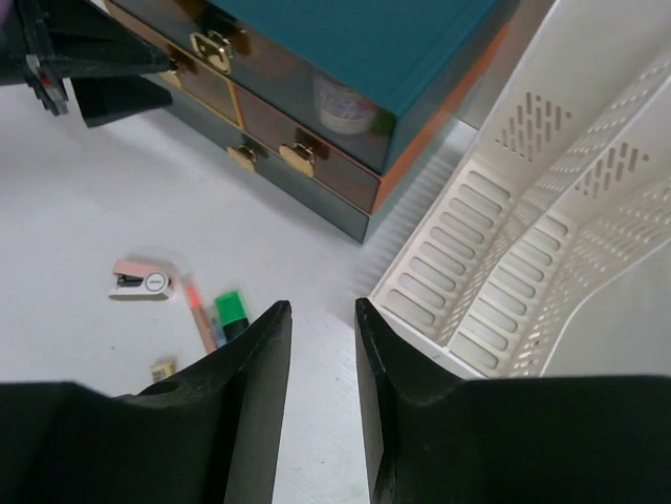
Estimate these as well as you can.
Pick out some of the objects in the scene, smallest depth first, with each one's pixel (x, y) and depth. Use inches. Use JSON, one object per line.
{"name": "drawer organizer box", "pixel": [338, 104], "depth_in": 11.8}
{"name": "white plastic basket", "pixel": [565, 186], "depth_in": 13.3}
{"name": "pink stapler", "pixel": [135, 280], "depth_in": 17.2}
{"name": "green marker", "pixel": [230, 307], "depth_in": 17.3}
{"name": "orange pen", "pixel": [200, 319], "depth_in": 17.4}

